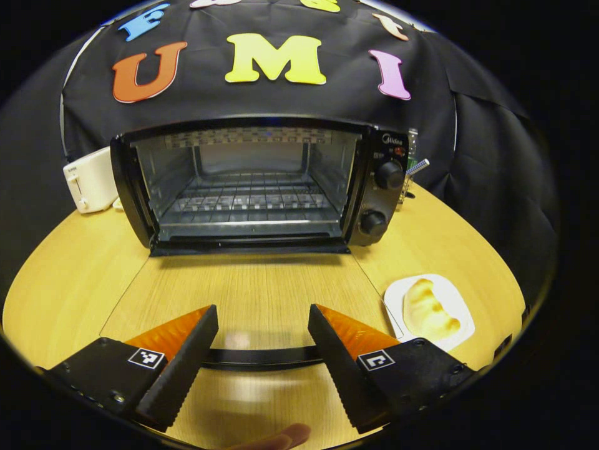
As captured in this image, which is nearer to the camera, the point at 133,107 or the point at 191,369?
the point at 191,369

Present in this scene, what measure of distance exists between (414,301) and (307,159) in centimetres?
33.0

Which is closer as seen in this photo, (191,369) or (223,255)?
(191,369)

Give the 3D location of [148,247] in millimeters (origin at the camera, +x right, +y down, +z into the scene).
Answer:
(-188, 32, 197)

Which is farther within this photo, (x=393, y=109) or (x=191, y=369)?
(x=393, y=109)

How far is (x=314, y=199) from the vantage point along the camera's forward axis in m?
0.301

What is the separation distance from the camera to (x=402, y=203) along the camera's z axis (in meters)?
0.400

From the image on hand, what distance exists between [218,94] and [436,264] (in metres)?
0.709

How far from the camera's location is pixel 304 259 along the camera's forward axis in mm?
252

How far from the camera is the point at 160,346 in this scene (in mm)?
68

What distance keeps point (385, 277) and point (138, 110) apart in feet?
2.645

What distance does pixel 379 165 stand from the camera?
19.4cm

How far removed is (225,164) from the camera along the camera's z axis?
35.8cm

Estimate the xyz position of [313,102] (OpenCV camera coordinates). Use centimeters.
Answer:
(6.2, -43.3, 51.7)

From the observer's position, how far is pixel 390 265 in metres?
0.254

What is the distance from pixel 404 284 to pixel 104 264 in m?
0.420

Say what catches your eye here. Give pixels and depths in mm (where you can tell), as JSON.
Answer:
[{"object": "tabletop", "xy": [65, 281]}, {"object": "white appliance", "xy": [90, 180]}, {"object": "dark door handle", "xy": [261, 357], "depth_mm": 114}, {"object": "rack", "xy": [249, 203]}]

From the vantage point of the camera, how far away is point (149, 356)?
2.01 inches
